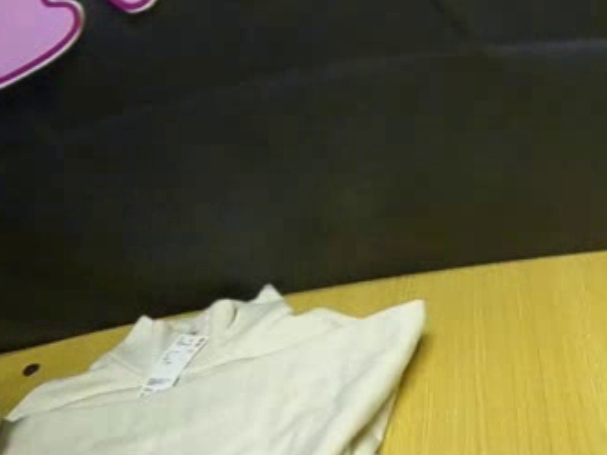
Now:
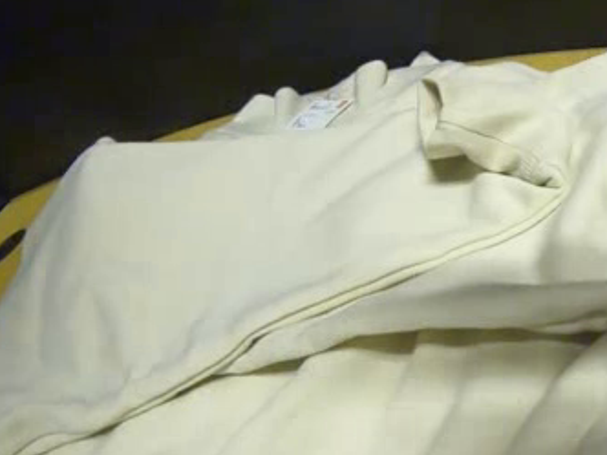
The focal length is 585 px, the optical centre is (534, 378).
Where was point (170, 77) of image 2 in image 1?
[69, 301]
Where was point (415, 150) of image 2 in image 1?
[235, 401]
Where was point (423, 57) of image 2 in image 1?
[266, 291]
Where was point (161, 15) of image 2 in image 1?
[63, 246]
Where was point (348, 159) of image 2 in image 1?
[194, 401]
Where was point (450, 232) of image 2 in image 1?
out of view
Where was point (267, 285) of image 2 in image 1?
out of view
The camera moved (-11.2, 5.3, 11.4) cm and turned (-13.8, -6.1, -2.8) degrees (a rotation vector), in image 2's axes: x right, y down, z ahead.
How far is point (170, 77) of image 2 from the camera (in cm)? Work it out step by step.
Match in image 1: (69, 301)
Lens distortion: too large to triangulate
Depth ≈ 37.0 cm
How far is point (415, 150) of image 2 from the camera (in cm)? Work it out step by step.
Match in image 1: (235, 401)
Lens distortion: too large to triangulate
Depth ≈ 29.1 cm
